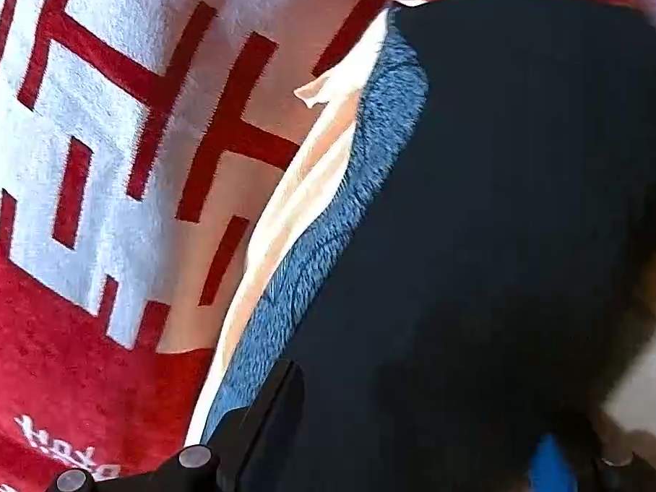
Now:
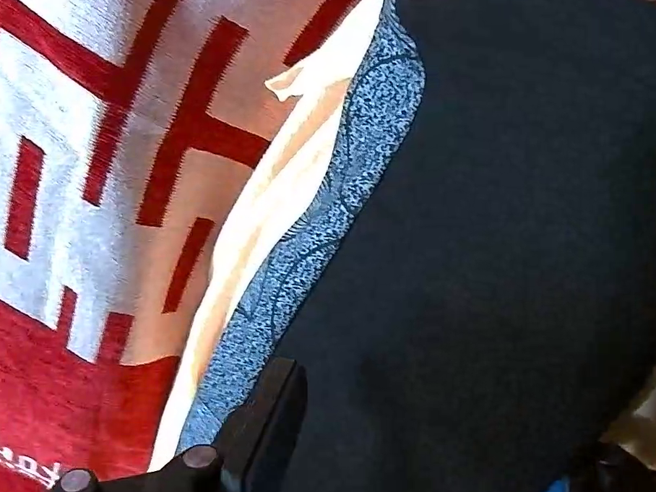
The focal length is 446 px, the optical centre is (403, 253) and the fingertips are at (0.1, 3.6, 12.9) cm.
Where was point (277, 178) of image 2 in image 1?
[305, 178]
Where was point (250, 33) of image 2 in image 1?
[279, 47]
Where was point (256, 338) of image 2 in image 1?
[278, 322]
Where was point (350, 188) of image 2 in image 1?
[363, 183]
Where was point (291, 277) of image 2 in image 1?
[310, 264]
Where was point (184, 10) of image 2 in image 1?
[219, 25]
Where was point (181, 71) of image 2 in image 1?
[217, 80]
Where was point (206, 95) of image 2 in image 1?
[240, 102]
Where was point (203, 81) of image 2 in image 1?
[237, 89]
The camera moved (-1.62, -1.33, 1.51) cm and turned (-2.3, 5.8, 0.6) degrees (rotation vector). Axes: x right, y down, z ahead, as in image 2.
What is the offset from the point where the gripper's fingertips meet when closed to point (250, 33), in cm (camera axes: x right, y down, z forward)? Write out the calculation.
Same point in image 1: (279, 47)
Lens distortion: too large to triangulate
Depth by eye ≈ 21.8 cm
Right of the camera ≈ -8.6 cm
Down from the camera ≈ -12.4 cm
Offset = (right, down, depth) − fingertips = (-8.6, -12.4, 21.8) − (0.1, 3.6, 12.9) = (-8.7, -16.0, 8.9) cm
Would the fingertips close on that exact spot? no
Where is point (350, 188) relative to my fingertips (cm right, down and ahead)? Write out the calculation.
Same point in image 1: (363, 183)
Lens distortion: small
Corrected for the turn = (363, 183) rotated by (2.3, -5.8, -0.6) degrees = (316, 164)
Parallax in x = 316 − 350 = -34 px
Pixels from centre = 316 − 403 = -87 px
Depth = (focal length × move right − pixels from centre × move ahead) ÷ parallax = (446 × (-1.62) − (-87) × 1.51) ÷ (-34) = (-722.52 − (-131.37)) ÷ (-34) = -591.15 ÷ (-34) = 17.4 cm
Right of the camera = (x − centre x) × depth ÷ focal length = (350 − 403) × 17.4 ÷ 446 = -2.1 cm
Down from the camera = (y − centre y) × depth ÷ focal length = (188 − 253) × 17.4 ÷ 446 = -2.5 cm
Offset = (right, down, depth) − fingertips = (-2.1, -2.5, 17.4) − (0.1, 3.6, 12.9) = (-2.2, -6.1, 4.5) cm
Would the fingertips close on that exact spot? no
